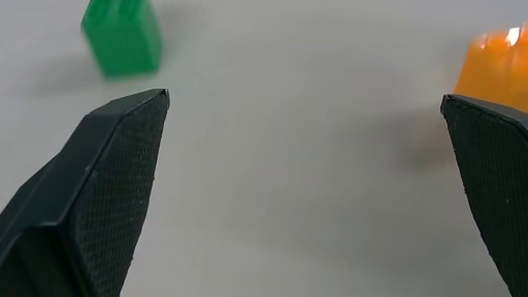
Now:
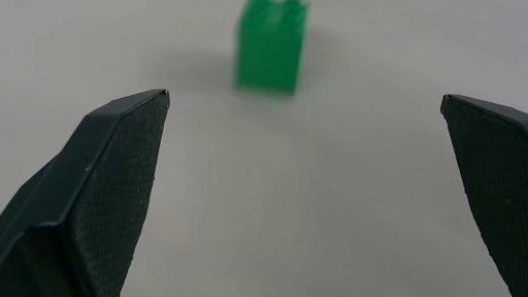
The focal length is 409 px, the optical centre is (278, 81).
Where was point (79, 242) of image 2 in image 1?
on the gripper
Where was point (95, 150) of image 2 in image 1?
on the gripper
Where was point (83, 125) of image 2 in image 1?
on the gripper
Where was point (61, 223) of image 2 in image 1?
on the gripper
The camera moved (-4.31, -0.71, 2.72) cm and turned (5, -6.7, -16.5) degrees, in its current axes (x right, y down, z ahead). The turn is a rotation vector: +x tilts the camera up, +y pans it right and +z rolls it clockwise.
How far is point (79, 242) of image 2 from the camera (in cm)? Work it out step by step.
In image 1: it moves with the camera, so can't triangulate
Depth: about 5.8 cm
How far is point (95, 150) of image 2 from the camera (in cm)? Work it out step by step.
In image 1: it moves with the camera, so can't triangulate
Depth: about 6.6 cm
